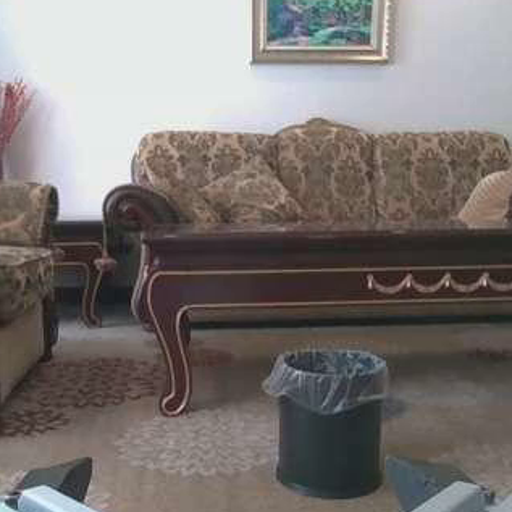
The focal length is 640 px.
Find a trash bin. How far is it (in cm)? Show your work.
Pixel: (328, 391)
Edges: (280, 424), (380, 424)
Size in the image = 380 - 280 = 100 px
Physical size ~ 20.1 cm
Depth = focal length * physical size / size in the image = 640 * 20.1 / 100 = 128.6 cm
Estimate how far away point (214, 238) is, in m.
1.671
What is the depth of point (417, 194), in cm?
341.0
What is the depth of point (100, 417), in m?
1.788
